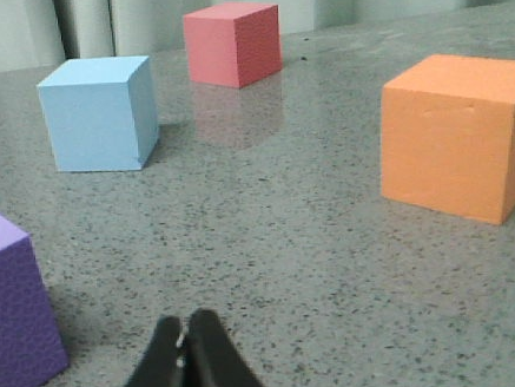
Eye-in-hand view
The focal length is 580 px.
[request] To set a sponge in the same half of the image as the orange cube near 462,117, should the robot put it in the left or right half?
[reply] right
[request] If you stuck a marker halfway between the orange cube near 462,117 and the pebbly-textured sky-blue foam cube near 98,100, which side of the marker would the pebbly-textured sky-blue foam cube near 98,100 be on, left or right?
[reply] left
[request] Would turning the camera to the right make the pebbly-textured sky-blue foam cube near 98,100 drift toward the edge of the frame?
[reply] yes
